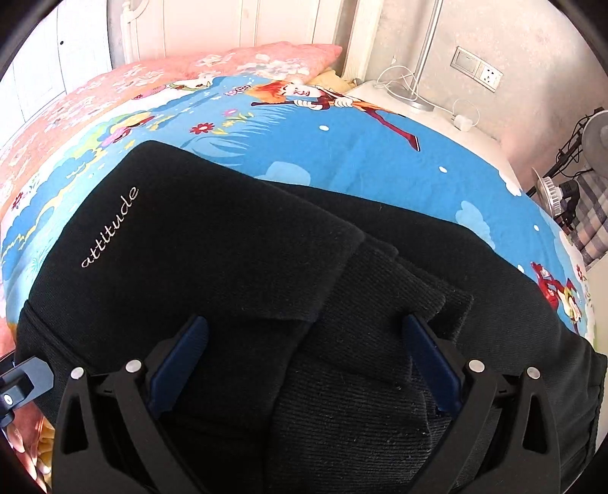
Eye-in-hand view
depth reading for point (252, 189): 12.0 centimetres
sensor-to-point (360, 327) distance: 10.0 centimetres
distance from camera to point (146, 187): 12.2 centimetres
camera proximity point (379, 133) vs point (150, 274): Point (150, 274)
